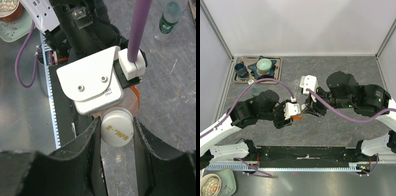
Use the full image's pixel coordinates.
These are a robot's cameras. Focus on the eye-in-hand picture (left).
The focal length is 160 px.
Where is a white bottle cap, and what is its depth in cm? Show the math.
Pixel: (117, 128)
Edges: (117, 107), (117, 147)
Size in the image = 147 − 107 = 40 px
Physical size ≈ 3.5 cm
Depth = focal length × physical size / size in the image = 160 × 3.5 / 40 = 14.0 cm
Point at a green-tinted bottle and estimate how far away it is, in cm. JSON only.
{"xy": [168, 21], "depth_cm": 46.5}
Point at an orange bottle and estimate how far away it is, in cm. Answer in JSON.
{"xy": [133, 98], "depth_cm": 17.6}
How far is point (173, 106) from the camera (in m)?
0.55
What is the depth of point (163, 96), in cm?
55.0
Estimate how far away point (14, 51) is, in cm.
55.3
